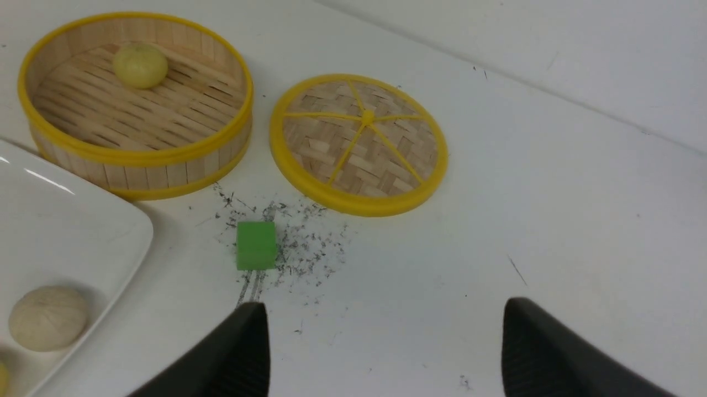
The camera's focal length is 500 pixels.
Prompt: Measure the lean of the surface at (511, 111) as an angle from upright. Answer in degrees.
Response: roughly 90°

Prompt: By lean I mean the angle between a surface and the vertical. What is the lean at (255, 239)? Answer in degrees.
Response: roughly 85°

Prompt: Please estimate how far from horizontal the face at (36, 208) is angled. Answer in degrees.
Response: roughly 2°

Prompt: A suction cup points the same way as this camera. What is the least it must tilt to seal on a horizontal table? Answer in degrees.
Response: roughly 40°

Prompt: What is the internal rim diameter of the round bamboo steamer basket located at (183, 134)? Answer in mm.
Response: roughly 212 mm

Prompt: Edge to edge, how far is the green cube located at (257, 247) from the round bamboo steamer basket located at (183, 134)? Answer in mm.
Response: roughly 72 mm

